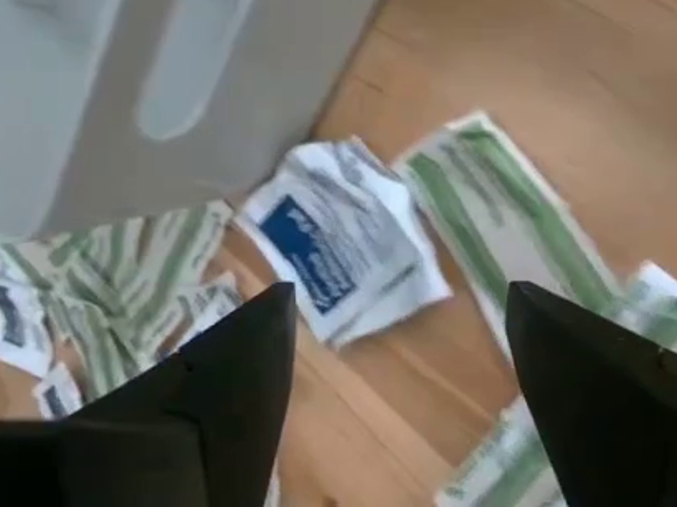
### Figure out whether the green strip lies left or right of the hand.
right

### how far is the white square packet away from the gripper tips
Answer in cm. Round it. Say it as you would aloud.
six centimetres

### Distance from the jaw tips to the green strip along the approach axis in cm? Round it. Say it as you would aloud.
three centimetres

